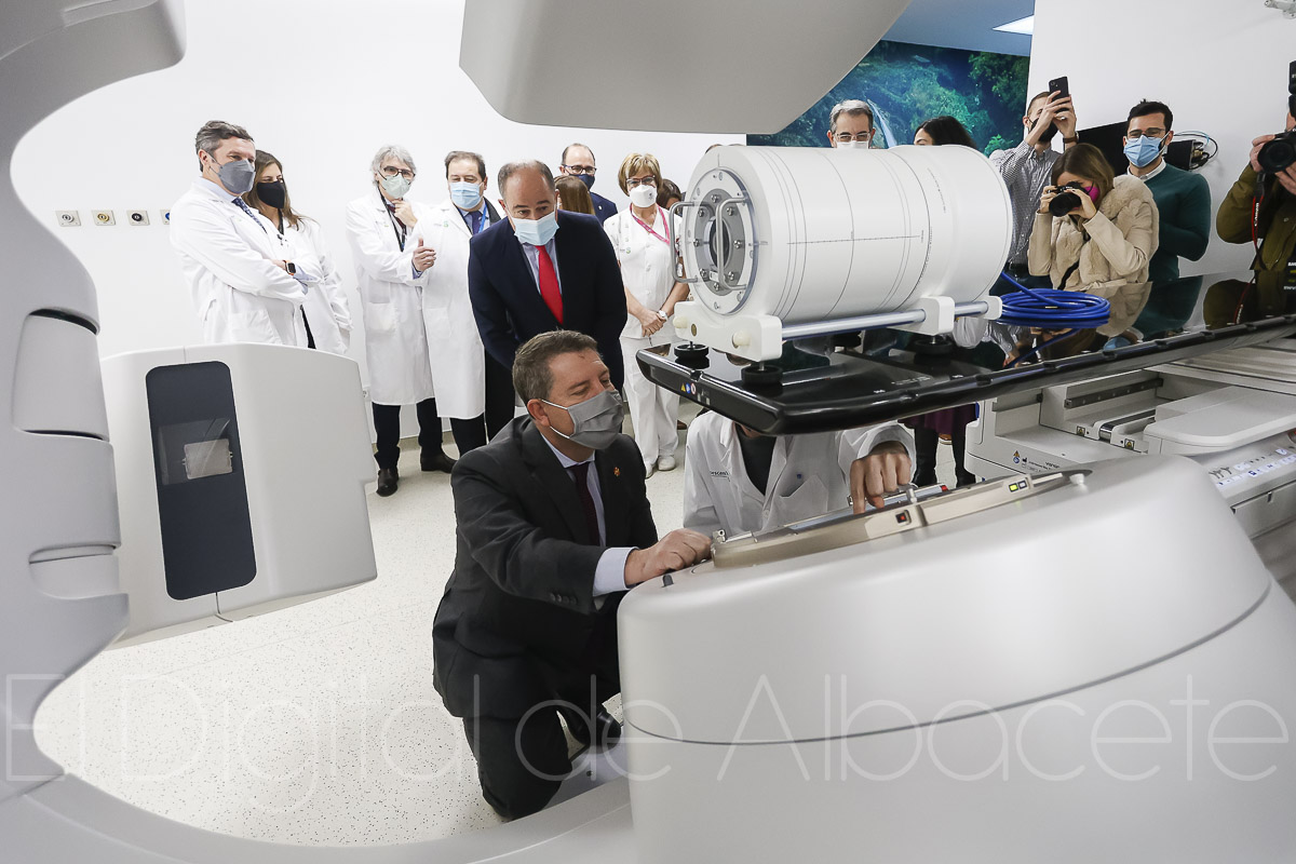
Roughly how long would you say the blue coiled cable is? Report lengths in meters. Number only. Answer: 0.20
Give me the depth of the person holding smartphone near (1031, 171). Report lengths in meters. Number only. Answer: 3.71
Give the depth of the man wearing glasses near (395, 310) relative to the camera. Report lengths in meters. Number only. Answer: 4.34
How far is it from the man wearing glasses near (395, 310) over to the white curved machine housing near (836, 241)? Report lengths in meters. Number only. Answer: 3.51
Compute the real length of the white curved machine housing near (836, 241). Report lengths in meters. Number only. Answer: 0.44
